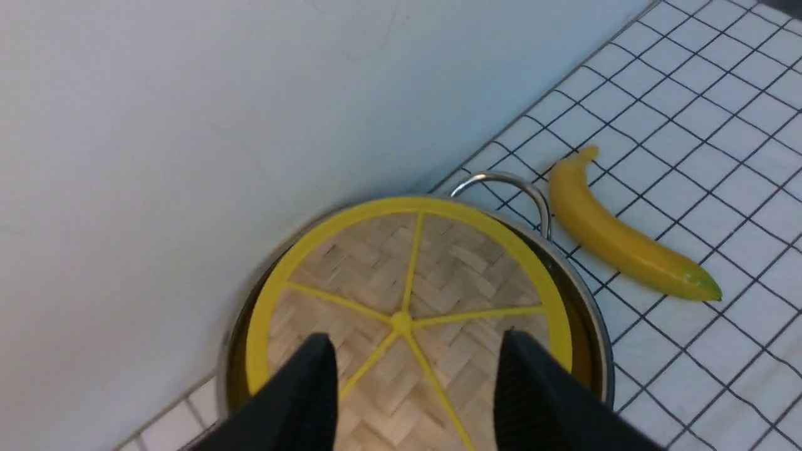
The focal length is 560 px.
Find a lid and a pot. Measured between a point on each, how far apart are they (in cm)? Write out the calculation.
Lid: at (410, 277), depth ~ 38.8 cm
Pot: at (591, 368), depth ~ 38.2 cm
Difference across the image ~ 13.6 cm
Depth difference = 38.8 - 38.2 = 0.6 cm
Total distance = sqrt(difference across the image**2 + depth difference**2) = sqrt(13.6**2 + 0.6**2) = 13.6 cm
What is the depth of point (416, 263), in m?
0.39
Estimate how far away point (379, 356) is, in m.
0.35
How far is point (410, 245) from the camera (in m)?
0.41
